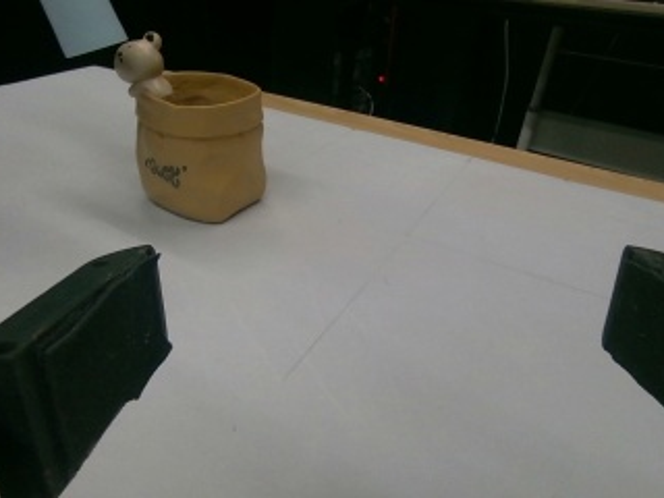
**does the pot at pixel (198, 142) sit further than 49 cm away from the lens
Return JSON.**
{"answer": false}

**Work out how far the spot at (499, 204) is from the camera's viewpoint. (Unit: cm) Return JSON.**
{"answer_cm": 32.7}

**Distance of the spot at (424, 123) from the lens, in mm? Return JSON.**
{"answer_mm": 1806}

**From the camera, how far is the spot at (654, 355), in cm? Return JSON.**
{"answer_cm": 7.6}

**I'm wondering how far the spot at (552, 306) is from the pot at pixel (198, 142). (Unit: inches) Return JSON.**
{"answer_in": 8.5}

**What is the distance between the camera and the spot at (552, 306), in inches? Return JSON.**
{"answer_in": 9.2}

